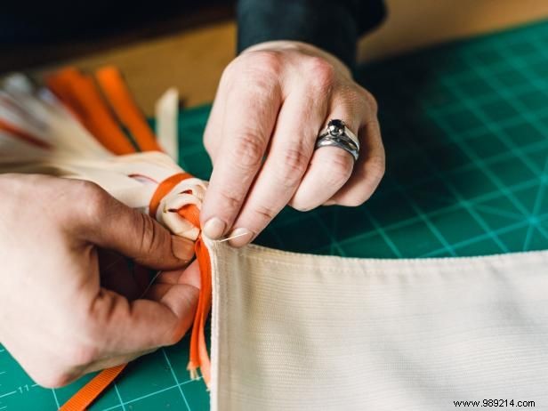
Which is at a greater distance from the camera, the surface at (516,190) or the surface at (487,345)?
I'd go with the surface at (516,190).
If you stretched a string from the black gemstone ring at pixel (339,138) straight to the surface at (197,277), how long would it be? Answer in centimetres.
That's roughly 9.8 centimetres.
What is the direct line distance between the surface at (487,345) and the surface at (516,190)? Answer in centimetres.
Around 14.4 centimetres.
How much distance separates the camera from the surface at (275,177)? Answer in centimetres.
Its depth is about 40.2 centimetres.
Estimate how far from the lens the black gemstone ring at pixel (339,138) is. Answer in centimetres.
41.0 centimetres from the camera.
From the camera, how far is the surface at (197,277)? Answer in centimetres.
Estimated at 41.5 centimetres.
